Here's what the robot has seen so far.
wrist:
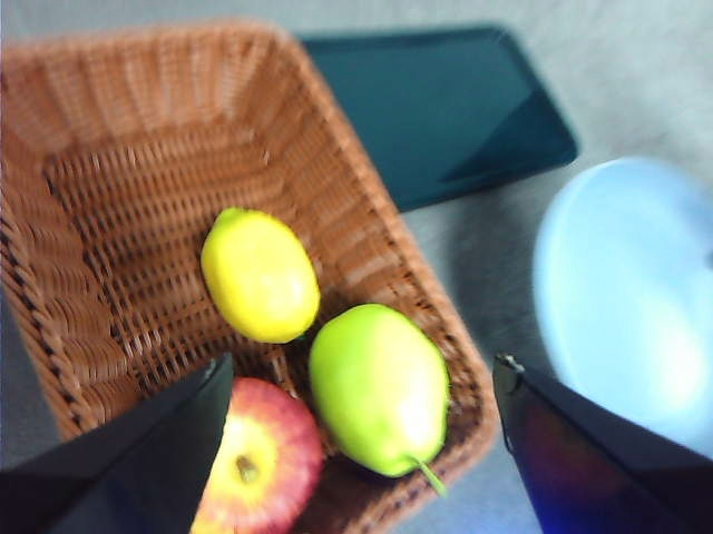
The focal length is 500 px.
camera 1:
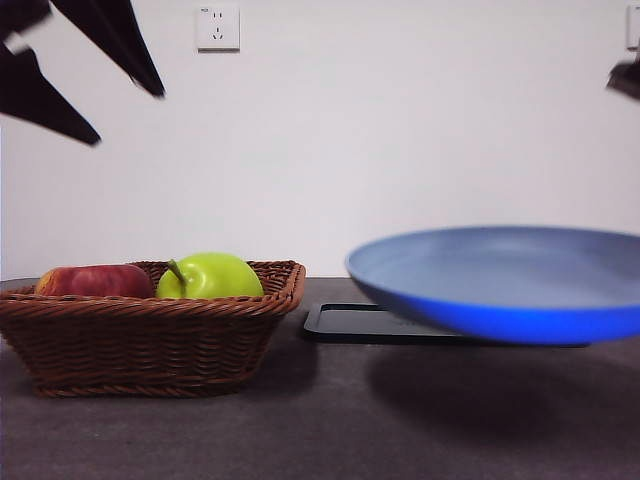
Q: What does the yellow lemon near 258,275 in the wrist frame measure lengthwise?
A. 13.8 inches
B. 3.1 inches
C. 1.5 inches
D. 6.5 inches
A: B.
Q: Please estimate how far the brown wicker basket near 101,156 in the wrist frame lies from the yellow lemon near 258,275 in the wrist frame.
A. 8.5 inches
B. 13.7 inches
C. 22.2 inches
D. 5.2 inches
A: D.
